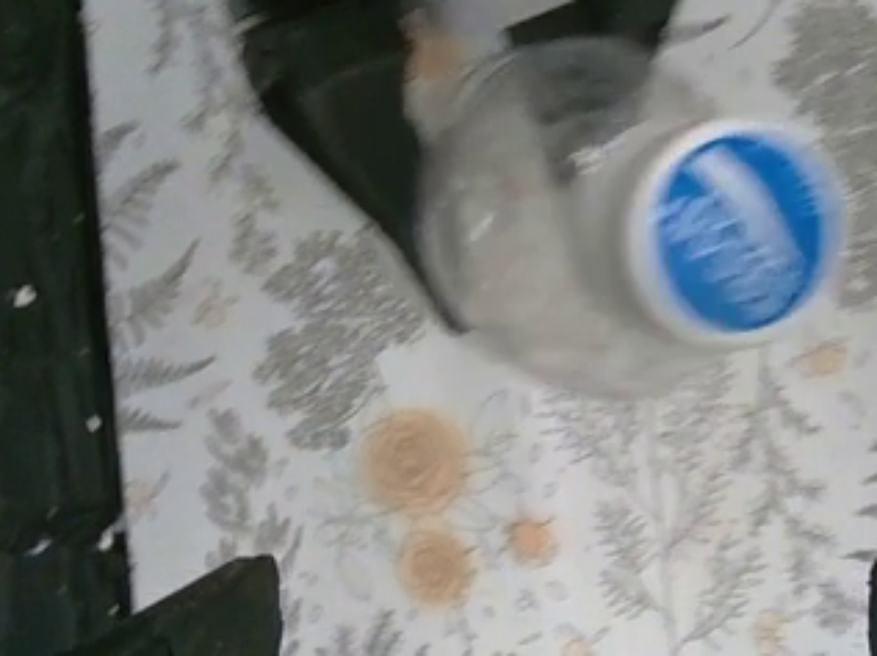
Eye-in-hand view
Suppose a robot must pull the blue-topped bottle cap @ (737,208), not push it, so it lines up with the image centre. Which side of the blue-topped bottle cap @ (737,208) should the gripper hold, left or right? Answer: left
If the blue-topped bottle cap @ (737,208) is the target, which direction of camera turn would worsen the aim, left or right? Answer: left
